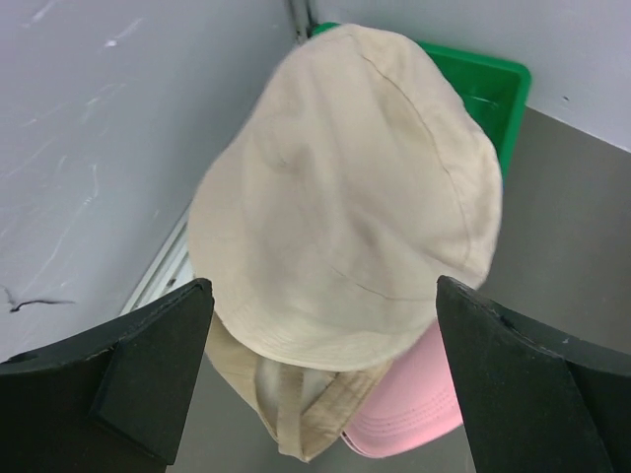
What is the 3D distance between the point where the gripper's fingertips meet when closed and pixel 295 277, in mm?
110

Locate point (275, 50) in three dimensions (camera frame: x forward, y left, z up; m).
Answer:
(0.530, 0.062, 0.258)

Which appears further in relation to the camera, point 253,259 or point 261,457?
point 261,457

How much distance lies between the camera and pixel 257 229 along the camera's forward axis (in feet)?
0.868

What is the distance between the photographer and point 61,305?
428 mm

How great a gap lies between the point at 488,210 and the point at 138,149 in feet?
1.142

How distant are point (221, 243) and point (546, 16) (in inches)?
13.94

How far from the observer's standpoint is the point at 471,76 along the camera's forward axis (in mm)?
438

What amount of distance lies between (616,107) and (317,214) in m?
0.360

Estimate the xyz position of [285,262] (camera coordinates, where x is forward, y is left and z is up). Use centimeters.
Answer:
(26.0, 2.4, -1.7)

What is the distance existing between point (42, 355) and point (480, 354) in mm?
105

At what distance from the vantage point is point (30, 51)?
26.8 centimetres

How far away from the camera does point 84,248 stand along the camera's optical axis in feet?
1.355

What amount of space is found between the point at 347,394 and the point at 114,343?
26.4 centimetres

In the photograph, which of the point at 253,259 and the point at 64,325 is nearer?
the point at 253,259

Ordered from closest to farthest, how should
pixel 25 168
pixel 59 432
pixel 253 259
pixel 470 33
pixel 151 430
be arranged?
pixel 59 432 → pixel 151 430 → pixel 253 259 → pixel 25 168 → pixel 470 33

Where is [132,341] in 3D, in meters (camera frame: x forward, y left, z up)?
(0.089, 0.044, -0.024)

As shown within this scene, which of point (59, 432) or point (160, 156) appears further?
point (160, 156)

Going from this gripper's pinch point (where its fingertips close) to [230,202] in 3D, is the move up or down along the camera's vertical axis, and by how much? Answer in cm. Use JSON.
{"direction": "up", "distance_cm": 4.4}

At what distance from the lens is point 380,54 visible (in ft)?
0.910

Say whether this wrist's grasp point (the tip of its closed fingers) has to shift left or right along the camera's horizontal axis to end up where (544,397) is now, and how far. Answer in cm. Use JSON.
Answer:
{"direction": "right", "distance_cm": 4.3}

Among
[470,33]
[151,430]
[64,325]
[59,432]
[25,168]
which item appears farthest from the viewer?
[64,325]

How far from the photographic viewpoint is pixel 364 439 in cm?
32.6

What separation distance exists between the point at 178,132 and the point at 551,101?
433 millimetres

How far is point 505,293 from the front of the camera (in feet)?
1.410

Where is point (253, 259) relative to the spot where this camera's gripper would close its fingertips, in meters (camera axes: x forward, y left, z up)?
(0.113, 0.046, 0.004)

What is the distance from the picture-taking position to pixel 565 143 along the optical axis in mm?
451
